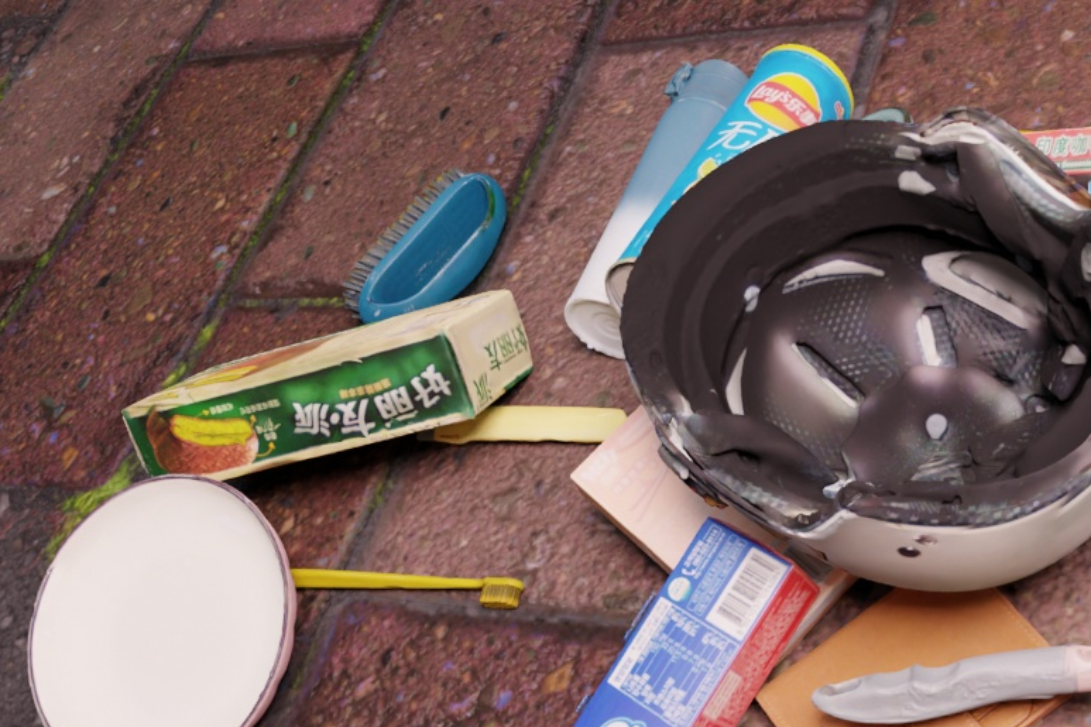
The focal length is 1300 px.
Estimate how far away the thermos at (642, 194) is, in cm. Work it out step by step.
Edges: (715, 59), (587, 346)
Actual size across the view: about 21.0 cm
Size in the image = sqrt((715 - 587)^2 + (346 - 59)^2) = 314 px
Distance from the camera = focal length * actual size / size in the image = 1300 * 21.0 / 314 = 86.9 cm
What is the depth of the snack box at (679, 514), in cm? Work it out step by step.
Edges: (597, 446), (817, 623)
Actual size across the view: about 15.4 cm
Size in the image = sqrt((817 - 597)^2 + (623 - 446)^2) = 282 px
Distance from the camera = focal length * actual size / size in the image = 1300 * 15.4 / 282 = 71.0 cm
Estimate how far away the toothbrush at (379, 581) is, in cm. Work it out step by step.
Edges: (294, 583), (521, 594)
Actual size across the view: about 14.1 cm
Size in the image = sqrt((521 - 294)^2 + (594 - 583)^2) = 227 px
Distance from the camera = focal length * actual size / size in the image = 1300 * 14.1 / 227 = 80.7 cm
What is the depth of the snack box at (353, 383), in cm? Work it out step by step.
Edges: (133, 445), (528, 339)
Actual size across the view: about 26.7 cm
Size in the image = sqrt((528 - 133)^2 + (445 - 339)^2) = 409 px
Distance from the camera = focal length * actual size / size in the image = 1300 * 26.7 / 409 = 84.9 cm
